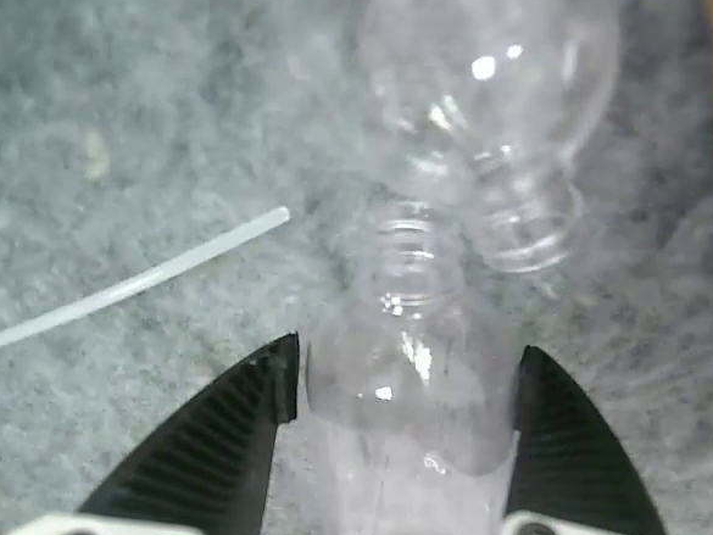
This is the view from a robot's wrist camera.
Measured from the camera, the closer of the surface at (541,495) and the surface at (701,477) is the surface at (541,495).
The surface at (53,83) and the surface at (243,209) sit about 44 millimetres from each other.
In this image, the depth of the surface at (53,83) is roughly 108 millimetres.
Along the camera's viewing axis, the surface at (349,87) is 109 millimetres out.
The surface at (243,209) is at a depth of 121 millimetres.
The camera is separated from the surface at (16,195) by 119 millimetres.
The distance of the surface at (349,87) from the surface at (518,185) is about 41 millimetres.
